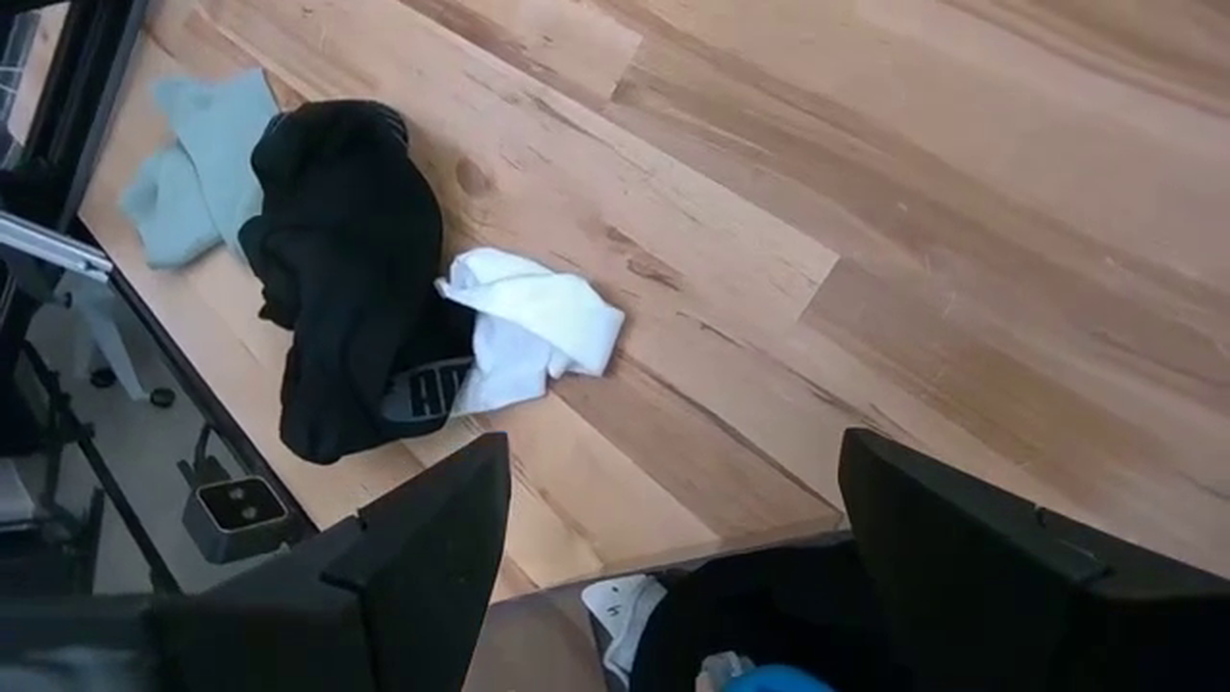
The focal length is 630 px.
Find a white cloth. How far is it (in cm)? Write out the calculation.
Pixel: (548, 325)
Edge pixels: (524, 258), (543, 395)
Apparent size = √((543 − 524)² + (395 − 258)²) = 138 px
True size ≈ 7.3 cm
Distance from the camera = focal length × true size / apparent size = 630 × 7.3 / 138 = 33.3 cm
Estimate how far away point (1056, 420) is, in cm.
22.8
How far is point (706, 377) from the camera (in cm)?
29.2
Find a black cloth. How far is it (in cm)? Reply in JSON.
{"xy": [339, 241], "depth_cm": 34.4}
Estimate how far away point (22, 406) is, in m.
2.70
